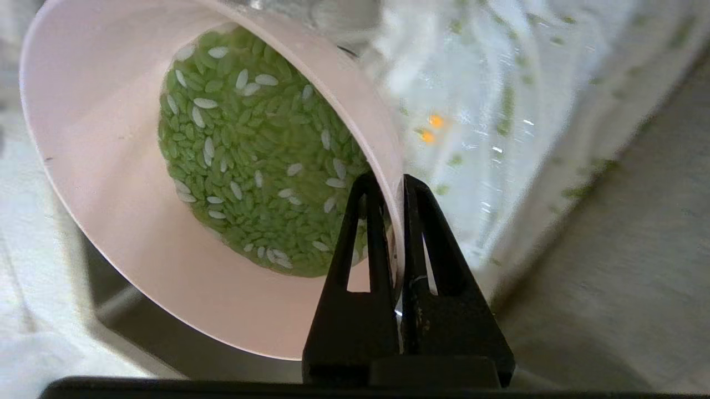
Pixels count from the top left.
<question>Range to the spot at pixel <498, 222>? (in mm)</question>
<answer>Close to 362 mm.</answer>
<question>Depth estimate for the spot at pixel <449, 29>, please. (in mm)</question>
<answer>Approximately 316 mm.</answer>
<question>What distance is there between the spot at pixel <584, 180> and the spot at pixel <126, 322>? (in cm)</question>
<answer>It comes to 48.3 cm.</answer>
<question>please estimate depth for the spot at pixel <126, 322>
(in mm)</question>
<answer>About 383 mm from the camera.</answer>
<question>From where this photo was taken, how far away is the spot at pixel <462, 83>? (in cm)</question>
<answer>Roughly 33.0 cm.</answer>
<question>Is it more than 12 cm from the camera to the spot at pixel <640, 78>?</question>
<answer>yep</answer>
